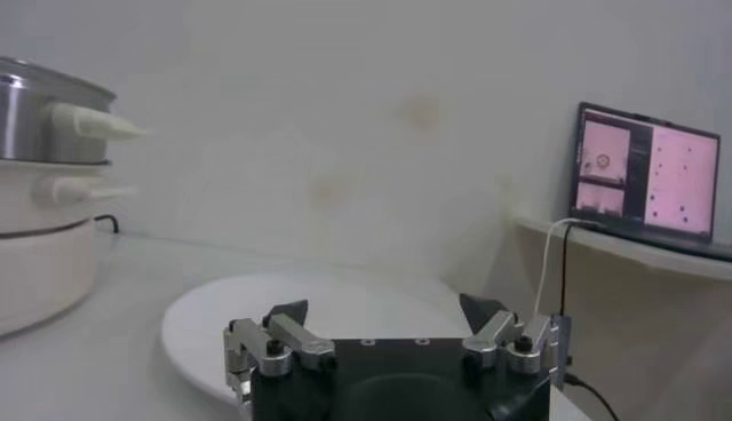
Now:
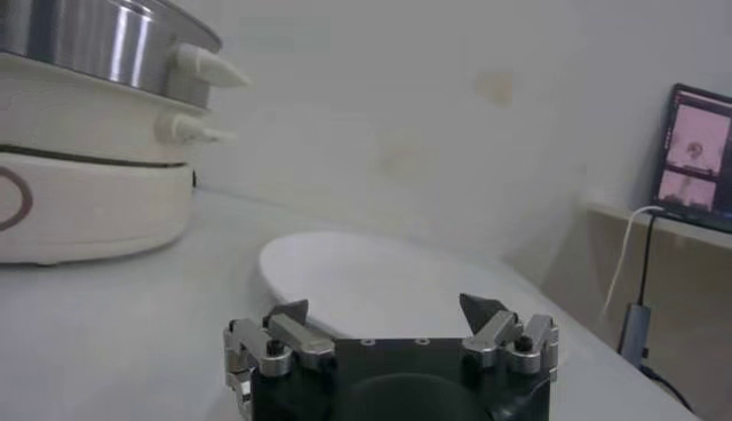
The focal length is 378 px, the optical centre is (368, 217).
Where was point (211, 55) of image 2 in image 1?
[93, 113]
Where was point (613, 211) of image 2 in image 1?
[535, 224]
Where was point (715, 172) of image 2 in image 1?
[622, 180]
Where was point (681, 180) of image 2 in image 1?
[594, 190]
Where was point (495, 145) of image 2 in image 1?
[423, 169]
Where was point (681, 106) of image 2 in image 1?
[587, 123]
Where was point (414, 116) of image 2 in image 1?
[341, 146]
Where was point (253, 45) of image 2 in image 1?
[171, 84]
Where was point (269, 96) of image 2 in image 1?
[191, 135]
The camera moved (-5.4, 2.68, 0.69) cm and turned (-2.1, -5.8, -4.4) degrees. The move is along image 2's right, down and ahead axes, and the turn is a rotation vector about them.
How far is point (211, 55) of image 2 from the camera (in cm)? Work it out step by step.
Same point in image 1: (93, 113)
Lens distortion: small
Without the rotation = (93, 113) rotated by (2.1, 5.8, 4.4) degrees = (154, 87)
Disparity in x = 154 − 211 = -57 px
Pixels from centre = 154 − 368 = -214 px
Depth = (focal length × move right − pixels from centre × move ahead) ÷ disparity = (378 × (-5.4) − (-214) × 0.69) ÷ (-57) = (-2041.2 − (-147.66)) ÷ (-57) = -1893.54 ÷ (-57) = 33.2 cm
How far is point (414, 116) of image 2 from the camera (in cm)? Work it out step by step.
Same point in image 1: (341, 146)
Lens distortion: small
Without the rotation = (341, 146) rotated by (2.1, 5.8, 4.4) degrees = (385, 131)
Disparity in x = 385 − 414 = -29 px
Pixels from centre = 385 − 368 = 17 px
Depth = (focal length × move right − pixels from centre × move ahead) ÷ disparity = (378 × (-5.4) − 17 × 0.69) ÷ (-29) = (-2041.2 − 11.73) ÷ (-29) = -2052.93 ÷ (-29) = 70.8 cm
